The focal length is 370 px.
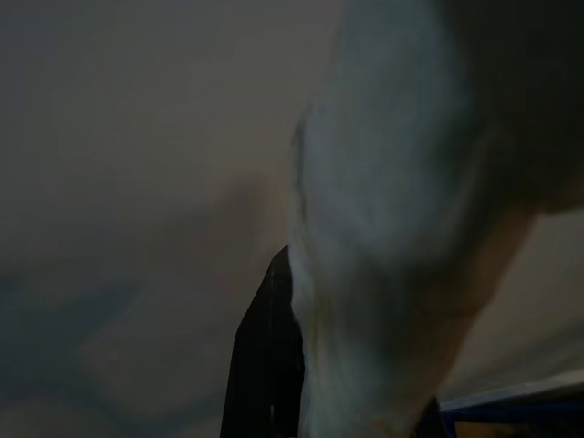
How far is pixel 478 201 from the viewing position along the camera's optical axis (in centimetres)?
9.4

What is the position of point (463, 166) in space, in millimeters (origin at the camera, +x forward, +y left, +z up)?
(89, -40, 12)

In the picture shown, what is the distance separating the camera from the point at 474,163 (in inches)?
3.59

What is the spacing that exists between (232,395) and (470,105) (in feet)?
0.269

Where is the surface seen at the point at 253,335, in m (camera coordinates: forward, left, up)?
(0.070, 0.009, -0.023)

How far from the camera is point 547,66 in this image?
91 mm

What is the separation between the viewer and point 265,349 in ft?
0.224

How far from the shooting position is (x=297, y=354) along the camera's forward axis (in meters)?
0.067

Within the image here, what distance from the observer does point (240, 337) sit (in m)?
0.071

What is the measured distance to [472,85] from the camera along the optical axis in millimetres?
88

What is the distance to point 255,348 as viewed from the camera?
0.224ft

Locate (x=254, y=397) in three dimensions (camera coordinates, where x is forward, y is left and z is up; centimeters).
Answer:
(6.1, 0.8, -3.0)

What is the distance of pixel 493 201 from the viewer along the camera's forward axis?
10.0 cm
